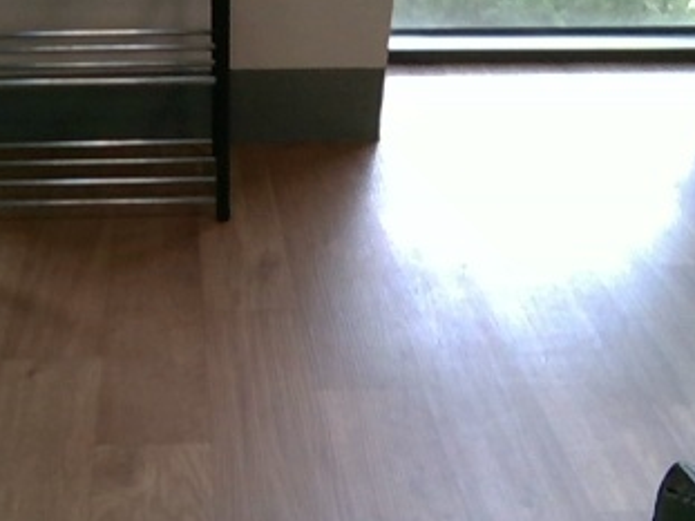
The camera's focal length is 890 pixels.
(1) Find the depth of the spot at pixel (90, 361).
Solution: Roughly 889 millimetres from the viewpoint.
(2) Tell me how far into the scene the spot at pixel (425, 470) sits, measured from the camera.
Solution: The camera is 813 millimetres from the spot at pixel (425, 470).
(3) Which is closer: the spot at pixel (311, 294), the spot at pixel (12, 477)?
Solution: The spot at pixel (12, 477).
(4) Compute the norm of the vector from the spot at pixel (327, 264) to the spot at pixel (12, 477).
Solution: My estimate is 472 millimetres.
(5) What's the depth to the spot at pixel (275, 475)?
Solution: The camera is 786 millimetres from the spot at pixel (275, 475).
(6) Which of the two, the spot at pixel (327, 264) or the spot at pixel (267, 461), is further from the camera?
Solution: The spot at pixel (327, 264), it's more distant.
